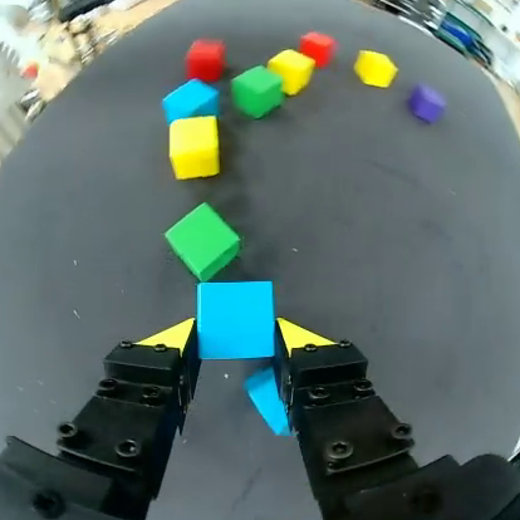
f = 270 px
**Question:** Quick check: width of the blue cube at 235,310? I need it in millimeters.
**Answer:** 32

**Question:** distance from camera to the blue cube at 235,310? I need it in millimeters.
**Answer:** 105

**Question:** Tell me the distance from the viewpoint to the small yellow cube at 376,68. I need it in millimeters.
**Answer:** 228

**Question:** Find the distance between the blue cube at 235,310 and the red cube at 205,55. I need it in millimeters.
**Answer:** 218

